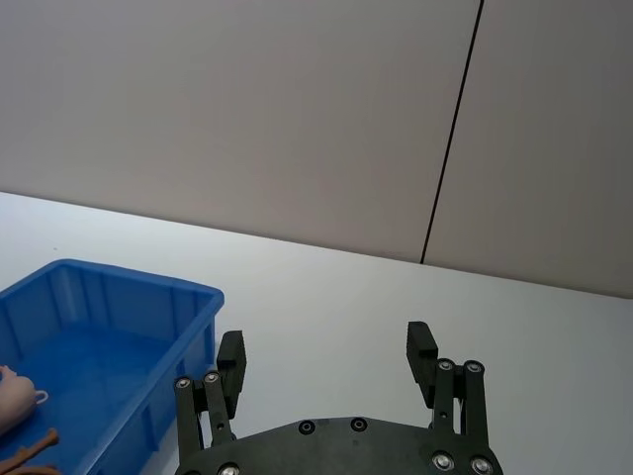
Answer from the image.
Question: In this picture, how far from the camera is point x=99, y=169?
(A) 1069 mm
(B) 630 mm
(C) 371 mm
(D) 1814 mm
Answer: B

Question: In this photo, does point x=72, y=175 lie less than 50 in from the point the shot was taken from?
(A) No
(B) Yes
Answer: B

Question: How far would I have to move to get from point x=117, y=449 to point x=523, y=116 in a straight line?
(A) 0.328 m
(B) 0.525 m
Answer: B

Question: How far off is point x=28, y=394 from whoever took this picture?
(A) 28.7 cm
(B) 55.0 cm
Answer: A

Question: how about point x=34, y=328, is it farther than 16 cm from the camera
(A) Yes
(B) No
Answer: A

